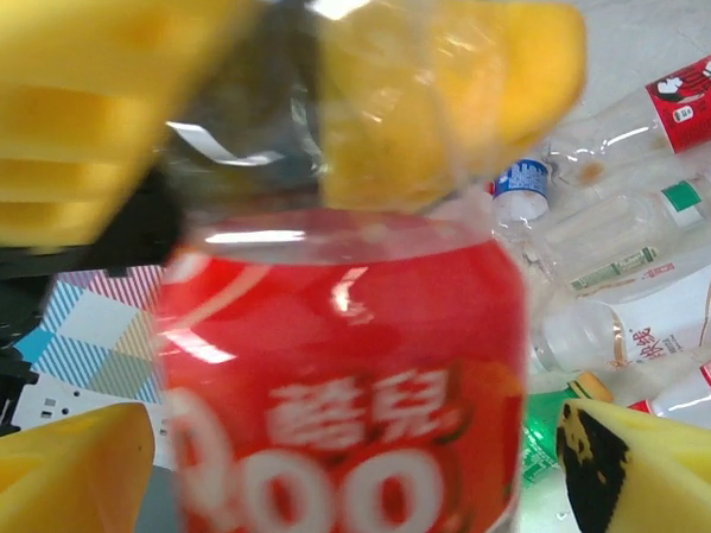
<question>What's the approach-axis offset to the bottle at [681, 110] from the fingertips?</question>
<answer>0.340 metres.</answer>
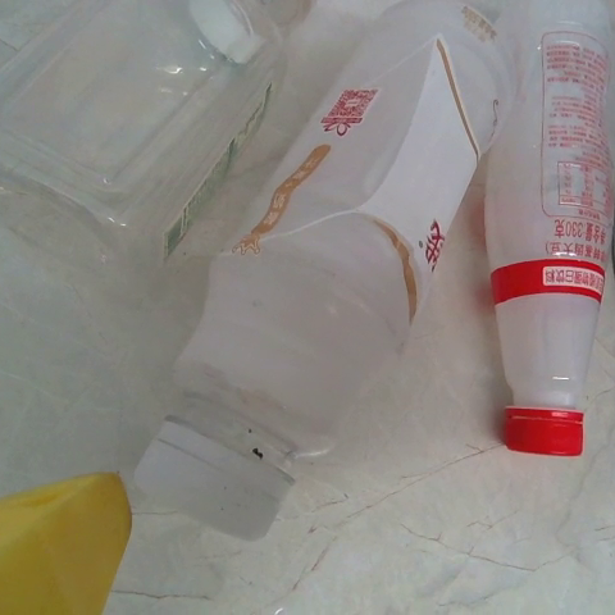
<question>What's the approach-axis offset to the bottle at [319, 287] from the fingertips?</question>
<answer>0.057 metres.</answer>
